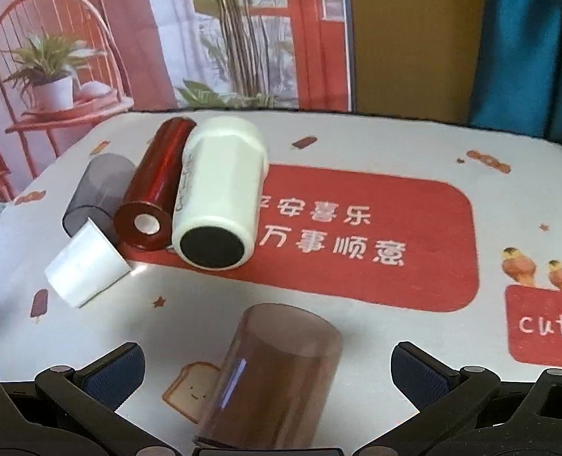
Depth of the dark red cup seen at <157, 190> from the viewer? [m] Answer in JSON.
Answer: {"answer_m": 0.346}
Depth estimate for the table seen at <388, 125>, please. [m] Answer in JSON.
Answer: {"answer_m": 0.502}
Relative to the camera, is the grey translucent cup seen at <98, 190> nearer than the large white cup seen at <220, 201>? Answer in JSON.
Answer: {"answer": false}
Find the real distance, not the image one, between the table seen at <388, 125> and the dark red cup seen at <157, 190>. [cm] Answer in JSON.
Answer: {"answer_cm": 32.7}
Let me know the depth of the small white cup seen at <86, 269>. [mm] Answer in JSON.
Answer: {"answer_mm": 296}
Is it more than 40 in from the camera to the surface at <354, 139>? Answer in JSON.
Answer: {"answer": false}
